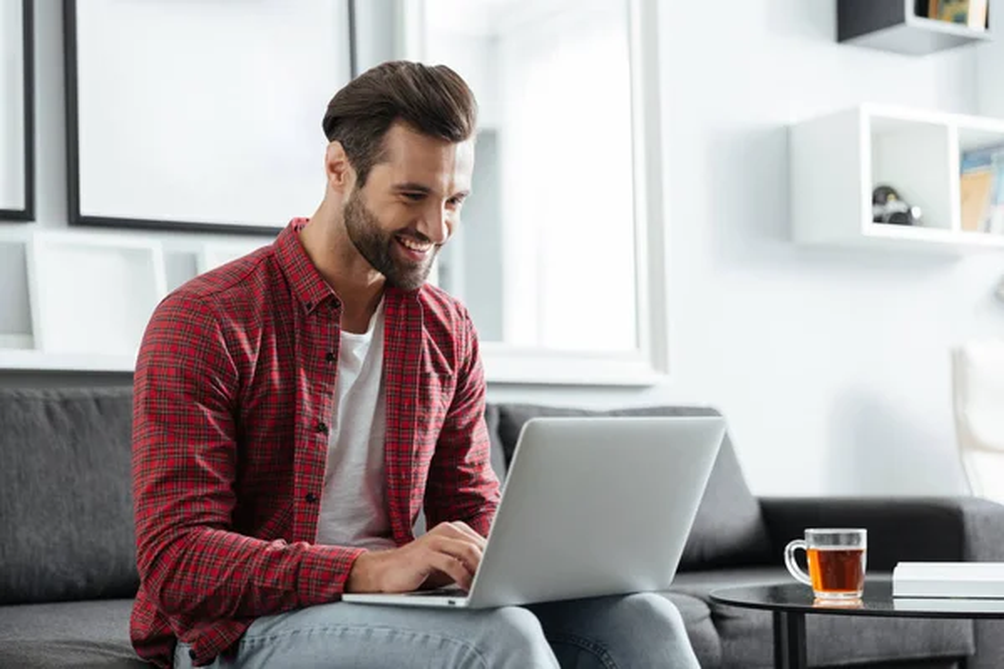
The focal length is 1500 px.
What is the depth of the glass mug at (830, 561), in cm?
183.3
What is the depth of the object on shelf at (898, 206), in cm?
369.7
